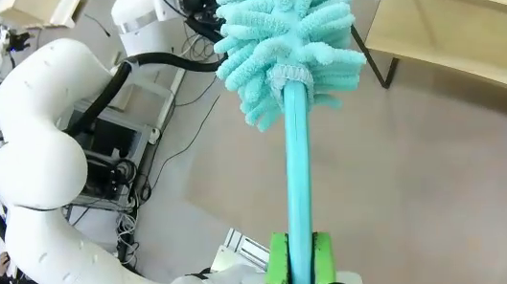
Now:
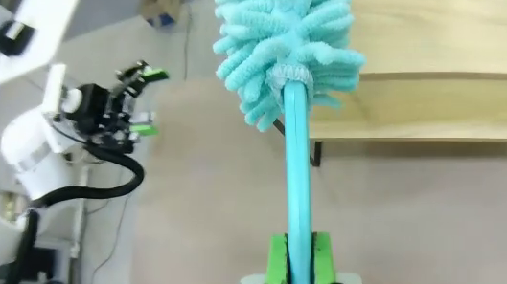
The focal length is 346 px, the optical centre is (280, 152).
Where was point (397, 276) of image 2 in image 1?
[428, 207]
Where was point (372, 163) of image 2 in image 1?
[436, 97]
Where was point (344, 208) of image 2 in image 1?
[400, 131]
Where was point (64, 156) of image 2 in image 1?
[167, 28]
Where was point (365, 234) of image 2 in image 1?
[412, 159]
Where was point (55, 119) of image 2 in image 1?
out of view
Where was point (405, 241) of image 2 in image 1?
[446, 177]
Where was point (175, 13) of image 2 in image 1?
out of view
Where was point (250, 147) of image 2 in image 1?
hidden
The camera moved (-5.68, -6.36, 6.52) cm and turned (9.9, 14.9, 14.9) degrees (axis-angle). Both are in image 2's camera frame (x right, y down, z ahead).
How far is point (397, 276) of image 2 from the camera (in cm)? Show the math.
Same point in image 1: (428, 207)
Lens distortion: too large to triangulate
Estimated depth ≈ 53.9 cm
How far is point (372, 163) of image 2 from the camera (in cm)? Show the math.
Same point in image 1: (436, 97)
Lens distortion: too large to triangulate
Estimated depth ≈ 60.6 cm
